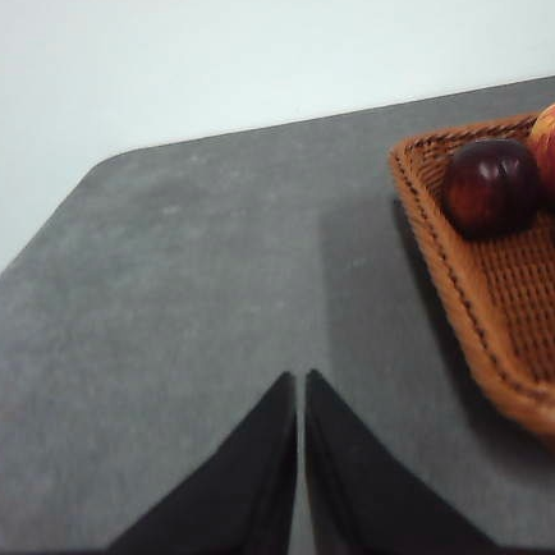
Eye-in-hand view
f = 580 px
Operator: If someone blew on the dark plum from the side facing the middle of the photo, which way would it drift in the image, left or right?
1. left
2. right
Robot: 2. right
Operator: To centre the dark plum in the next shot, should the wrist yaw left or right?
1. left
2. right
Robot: 2. right
